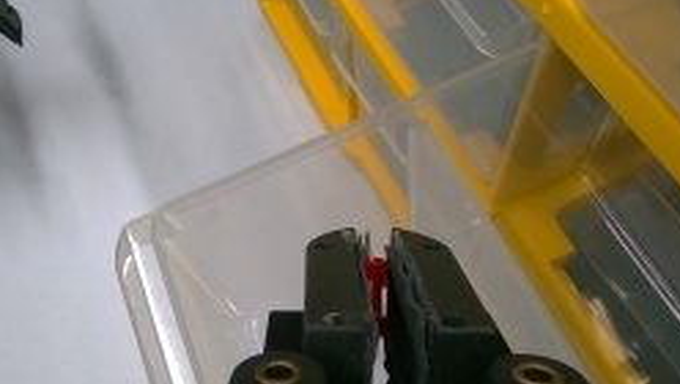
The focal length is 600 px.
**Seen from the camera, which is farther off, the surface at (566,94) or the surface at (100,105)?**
surface at (100,105)

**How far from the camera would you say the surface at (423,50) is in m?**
0.226

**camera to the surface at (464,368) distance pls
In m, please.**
0.075

